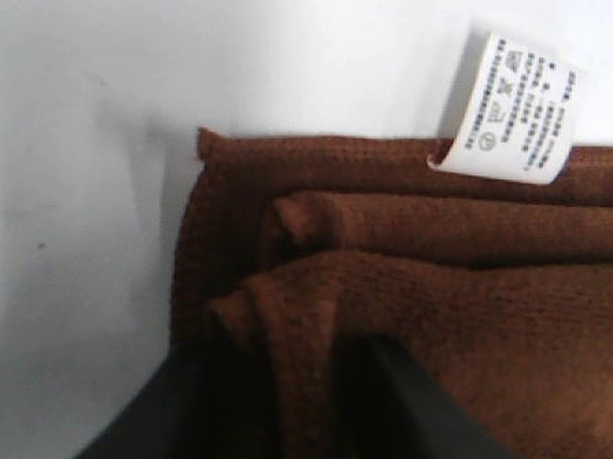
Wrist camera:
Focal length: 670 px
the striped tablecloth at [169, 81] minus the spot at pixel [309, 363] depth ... Not in view
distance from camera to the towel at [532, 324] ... 5.0 inches
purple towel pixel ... Not in the image
